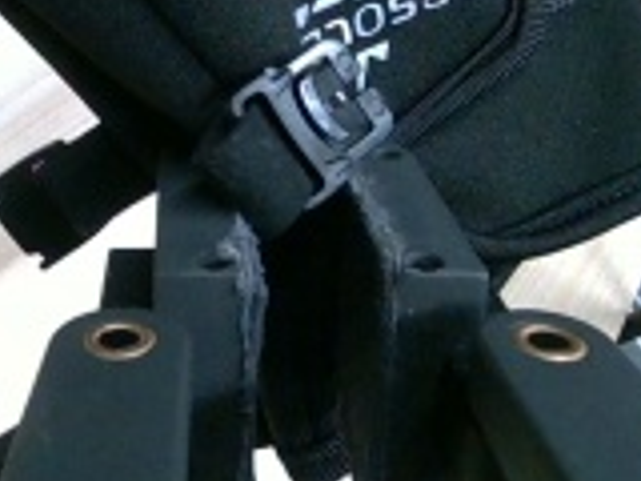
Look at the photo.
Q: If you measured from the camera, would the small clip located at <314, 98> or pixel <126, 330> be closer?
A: pixel <126, 330>
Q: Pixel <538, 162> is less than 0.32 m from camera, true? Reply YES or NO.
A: YES
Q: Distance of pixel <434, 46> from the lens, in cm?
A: 11.4 cm
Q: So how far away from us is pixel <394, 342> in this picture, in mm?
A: 81 mm
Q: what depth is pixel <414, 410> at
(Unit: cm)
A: 8.3 cm
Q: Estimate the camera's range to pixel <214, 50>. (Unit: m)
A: 0.090 m
